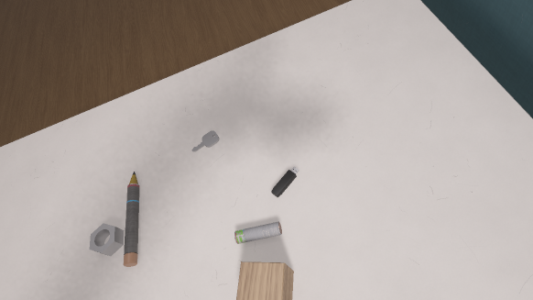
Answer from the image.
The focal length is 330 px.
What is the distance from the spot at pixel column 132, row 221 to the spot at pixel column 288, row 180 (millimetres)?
about 193 mm

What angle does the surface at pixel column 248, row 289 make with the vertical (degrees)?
about 90 degrees

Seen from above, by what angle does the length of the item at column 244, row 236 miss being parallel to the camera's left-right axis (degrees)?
about 6 degrees

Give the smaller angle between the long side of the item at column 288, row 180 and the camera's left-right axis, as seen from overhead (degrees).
about 48 degrees

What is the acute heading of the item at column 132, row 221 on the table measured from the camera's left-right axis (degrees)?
about 80 degrees

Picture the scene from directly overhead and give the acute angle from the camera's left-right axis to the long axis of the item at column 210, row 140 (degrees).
about 31 degrees

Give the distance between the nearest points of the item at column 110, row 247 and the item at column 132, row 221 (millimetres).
about 8 mm

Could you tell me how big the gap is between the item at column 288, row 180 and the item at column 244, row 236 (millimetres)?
about 31 mm

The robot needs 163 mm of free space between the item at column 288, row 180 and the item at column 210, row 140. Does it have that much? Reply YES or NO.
NO

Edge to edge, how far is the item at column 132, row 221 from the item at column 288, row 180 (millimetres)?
about 167 mm

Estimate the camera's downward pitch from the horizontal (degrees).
about 56 degrees

